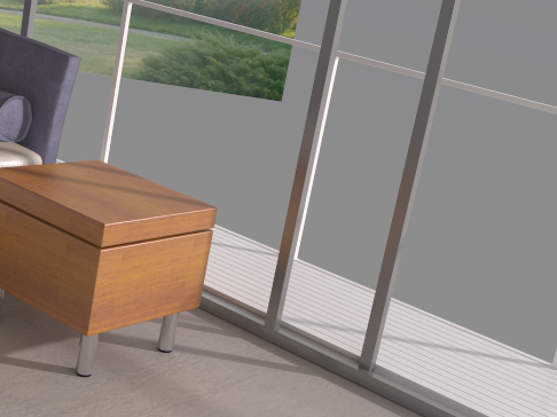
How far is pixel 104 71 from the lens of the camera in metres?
24.1

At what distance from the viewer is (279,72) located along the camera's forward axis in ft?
82.2

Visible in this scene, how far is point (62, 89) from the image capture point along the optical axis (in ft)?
13.0

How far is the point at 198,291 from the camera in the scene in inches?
145

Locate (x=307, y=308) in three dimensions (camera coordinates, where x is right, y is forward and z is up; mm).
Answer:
(120, 4248, -417)

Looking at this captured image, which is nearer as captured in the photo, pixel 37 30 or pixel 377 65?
pixel 377 65

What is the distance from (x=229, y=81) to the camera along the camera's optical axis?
24840 millimetres

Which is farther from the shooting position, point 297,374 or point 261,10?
point 261,10

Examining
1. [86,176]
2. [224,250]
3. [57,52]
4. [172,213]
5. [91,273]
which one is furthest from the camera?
[224,250]

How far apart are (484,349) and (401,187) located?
0.95 metres

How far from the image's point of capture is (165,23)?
78.9 ft

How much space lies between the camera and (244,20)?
2447 cm

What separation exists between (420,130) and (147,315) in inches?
45.1

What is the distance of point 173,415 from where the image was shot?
129 inches

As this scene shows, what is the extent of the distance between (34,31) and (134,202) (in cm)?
2097

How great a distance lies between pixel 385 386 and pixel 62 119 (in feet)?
5.31

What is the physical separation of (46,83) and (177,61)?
67.9 ft

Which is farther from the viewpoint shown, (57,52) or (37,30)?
(37,30)

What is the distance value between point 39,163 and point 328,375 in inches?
53.7

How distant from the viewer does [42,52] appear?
4012 mm

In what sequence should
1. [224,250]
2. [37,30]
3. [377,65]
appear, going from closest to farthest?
[377,65], [224,250], [37,30]

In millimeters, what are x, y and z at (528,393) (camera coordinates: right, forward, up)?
(929, 3838, -688)

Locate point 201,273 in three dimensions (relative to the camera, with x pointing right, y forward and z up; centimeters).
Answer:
(-28, 367, -23)
